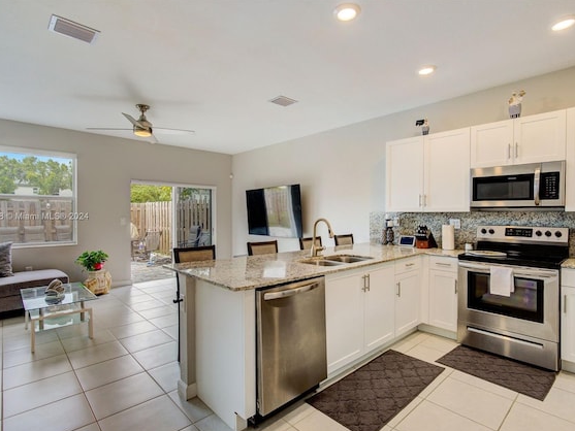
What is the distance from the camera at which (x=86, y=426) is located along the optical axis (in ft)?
6.32

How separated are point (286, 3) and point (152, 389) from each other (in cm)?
297

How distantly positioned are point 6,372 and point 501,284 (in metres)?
4.40

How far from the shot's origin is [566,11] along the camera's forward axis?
213 cm

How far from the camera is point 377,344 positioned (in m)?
2.80

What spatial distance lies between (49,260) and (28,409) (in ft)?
11.7

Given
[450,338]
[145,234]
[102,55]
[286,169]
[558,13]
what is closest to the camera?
[558,13]

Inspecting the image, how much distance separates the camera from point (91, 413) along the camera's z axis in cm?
205

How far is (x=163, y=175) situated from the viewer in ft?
20.3

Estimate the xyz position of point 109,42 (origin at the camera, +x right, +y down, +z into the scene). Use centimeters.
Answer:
(-145, -141, 248)

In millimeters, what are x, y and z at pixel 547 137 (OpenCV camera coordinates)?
(2376, -712, 2777)

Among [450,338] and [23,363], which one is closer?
[23,363]

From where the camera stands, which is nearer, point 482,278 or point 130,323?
point 482,278

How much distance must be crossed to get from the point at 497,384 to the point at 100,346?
3621mm

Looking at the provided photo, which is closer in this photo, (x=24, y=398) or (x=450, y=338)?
(x=24, y=398)

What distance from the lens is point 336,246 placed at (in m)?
3.86

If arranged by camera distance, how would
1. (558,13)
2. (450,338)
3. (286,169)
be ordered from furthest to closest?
(286,169), (450,338), (558,13)

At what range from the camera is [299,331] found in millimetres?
2055

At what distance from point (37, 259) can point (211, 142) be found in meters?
3.49

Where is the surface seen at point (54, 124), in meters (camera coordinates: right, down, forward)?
(-3.68, -1.44, 4.79)

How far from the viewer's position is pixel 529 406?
2107mm

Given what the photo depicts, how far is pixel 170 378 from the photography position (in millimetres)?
2494

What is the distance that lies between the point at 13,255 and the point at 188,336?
419 centimetres
